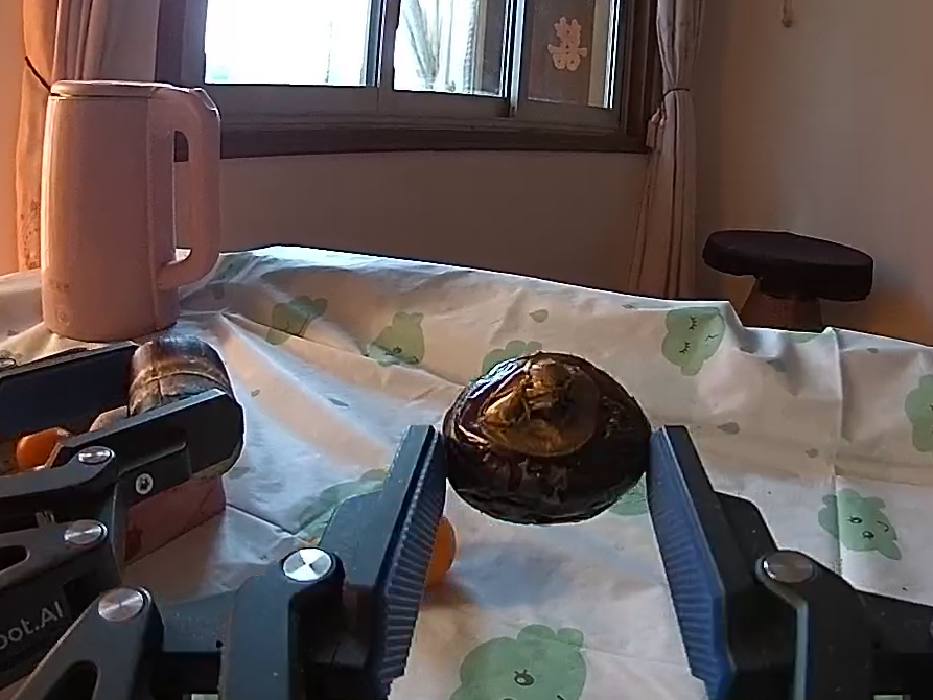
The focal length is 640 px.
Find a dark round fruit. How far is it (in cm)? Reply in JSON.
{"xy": [547, 440], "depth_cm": 11.3}
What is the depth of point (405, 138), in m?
1.574
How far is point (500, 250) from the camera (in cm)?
192.0
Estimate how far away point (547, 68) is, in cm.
209.6
